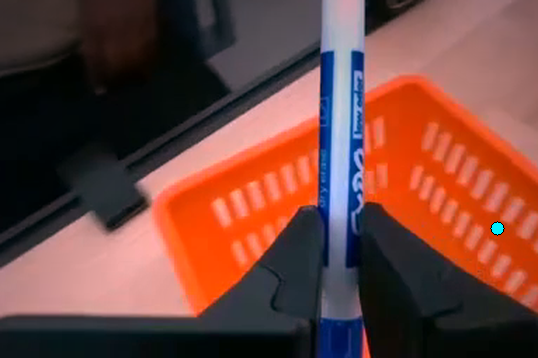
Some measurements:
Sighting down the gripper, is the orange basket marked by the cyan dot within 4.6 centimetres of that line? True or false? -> false
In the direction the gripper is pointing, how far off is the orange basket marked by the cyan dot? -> About 5.1 centimetres.
